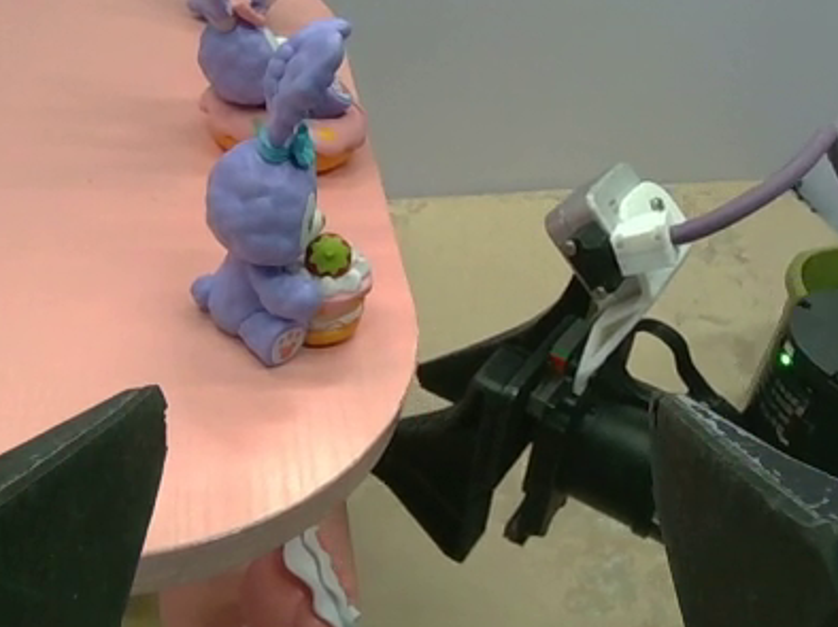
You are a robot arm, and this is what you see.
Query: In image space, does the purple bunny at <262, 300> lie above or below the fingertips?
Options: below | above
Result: above
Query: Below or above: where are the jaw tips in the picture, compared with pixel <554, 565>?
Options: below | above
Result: above
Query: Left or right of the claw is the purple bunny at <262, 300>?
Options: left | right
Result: left
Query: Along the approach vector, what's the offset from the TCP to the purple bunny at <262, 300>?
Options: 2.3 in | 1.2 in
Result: 2.3 in
